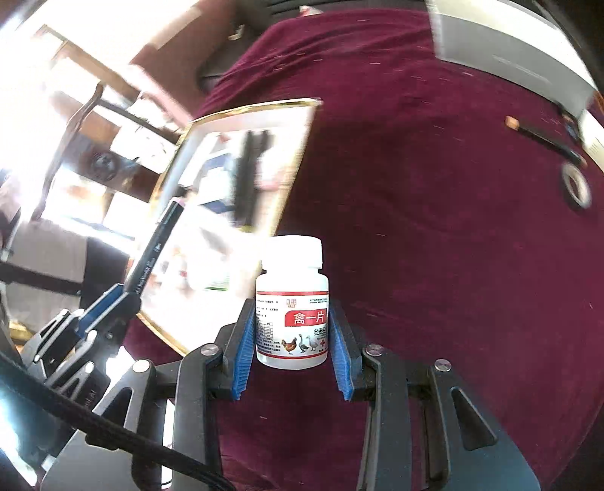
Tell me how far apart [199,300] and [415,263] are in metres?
0.23

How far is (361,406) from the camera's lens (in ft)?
0.55

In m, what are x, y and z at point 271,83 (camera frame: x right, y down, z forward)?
(-0.037, -0.275, 0.308)

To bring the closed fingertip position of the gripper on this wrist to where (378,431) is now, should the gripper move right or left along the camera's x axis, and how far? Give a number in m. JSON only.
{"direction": "right", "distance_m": 0.021}

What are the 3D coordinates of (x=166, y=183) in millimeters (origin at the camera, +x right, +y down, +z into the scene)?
(-195, -104, 308)

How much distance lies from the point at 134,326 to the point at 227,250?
24.8cm

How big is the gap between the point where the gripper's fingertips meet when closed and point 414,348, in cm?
11.2

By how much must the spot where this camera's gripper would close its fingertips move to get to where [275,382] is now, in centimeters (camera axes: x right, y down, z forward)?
(-1.9, 9.7, 8.0)

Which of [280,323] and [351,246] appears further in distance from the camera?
[351,246]

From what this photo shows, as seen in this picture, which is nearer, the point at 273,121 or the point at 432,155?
the point at 432,155

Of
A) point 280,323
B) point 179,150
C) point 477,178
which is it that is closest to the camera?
point 280,323

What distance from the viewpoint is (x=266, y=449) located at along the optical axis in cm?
18.9

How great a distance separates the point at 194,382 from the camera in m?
0.06

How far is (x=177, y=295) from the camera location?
27.3 cm

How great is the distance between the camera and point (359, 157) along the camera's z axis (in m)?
0.22

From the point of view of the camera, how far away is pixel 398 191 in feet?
0.64

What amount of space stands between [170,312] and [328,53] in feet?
1.53

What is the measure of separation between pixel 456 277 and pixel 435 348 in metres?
0.06

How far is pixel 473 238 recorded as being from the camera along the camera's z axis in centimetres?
15.7

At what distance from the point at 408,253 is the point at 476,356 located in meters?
0.11

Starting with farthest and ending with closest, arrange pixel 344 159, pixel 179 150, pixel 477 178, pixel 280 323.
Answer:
pixel 179 150 → pixel 344 159 → pixel 477 178 → pixel 280 323

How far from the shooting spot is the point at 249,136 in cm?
28.7

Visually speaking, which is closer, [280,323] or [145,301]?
[280,323]

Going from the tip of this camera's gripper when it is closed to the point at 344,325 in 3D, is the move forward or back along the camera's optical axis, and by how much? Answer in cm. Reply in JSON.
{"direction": "back", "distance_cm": 3.3}

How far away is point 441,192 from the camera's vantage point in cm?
17.7

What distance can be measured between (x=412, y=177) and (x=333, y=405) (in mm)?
227

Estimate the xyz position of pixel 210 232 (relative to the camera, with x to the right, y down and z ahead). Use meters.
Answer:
(-0.102, -0.024, 0.273)
